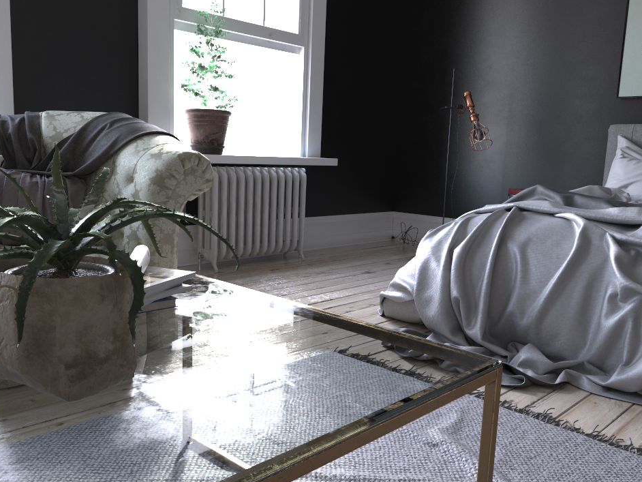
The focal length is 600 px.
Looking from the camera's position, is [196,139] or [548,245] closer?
[548,245]

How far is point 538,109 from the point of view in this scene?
5713 millimetres

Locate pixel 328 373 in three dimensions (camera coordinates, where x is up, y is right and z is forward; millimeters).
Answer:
(-238, 14, 1082)

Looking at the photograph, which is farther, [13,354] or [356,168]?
[356,168]

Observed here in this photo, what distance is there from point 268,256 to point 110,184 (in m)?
2.54

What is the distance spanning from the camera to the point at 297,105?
5.62 m

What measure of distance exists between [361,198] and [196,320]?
5246 millimetres

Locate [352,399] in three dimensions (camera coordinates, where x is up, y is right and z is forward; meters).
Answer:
(-0.26, 0.05, 0.97)

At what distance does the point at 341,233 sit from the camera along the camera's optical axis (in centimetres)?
633

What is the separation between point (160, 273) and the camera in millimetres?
1507

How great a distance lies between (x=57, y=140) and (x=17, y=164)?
24 centimetres

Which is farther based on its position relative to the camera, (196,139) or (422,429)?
(196,139)

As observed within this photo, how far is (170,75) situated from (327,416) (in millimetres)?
4117

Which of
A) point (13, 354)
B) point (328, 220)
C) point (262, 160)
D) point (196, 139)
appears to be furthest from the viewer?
point (328, 220)

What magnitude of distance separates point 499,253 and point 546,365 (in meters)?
0.65

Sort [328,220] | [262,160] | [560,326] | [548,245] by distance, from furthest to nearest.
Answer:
[328,220]
[262,160]
[548,245]
[560,326]

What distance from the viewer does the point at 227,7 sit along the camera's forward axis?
4880 millimetres

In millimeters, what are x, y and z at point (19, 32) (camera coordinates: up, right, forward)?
(1328, -1922, 3865)

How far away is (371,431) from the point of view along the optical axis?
898 millimetres

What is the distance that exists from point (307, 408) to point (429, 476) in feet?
3.45

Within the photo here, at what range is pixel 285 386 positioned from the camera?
1011 millimetres

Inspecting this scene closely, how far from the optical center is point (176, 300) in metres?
1.56

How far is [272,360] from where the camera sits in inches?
44.6
